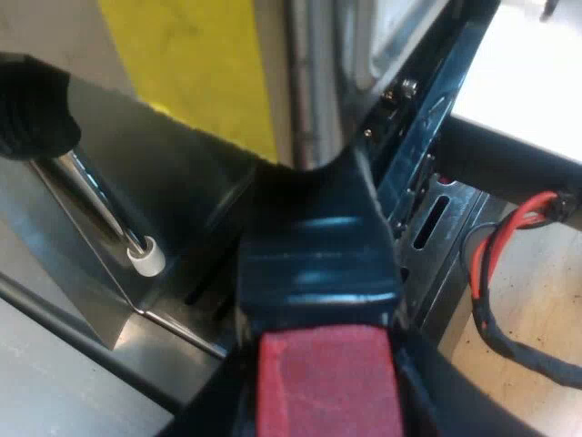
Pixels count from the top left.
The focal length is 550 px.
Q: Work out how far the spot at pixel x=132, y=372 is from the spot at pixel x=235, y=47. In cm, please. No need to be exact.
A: 21 cm
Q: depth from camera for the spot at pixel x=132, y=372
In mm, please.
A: 244 mm
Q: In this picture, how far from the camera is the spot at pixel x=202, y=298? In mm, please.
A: 255 mm
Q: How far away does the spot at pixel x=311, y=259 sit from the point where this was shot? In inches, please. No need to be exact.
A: 3 in
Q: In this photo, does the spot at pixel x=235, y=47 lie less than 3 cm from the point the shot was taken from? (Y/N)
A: N
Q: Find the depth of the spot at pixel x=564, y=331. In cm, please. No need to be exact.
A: 30 cm
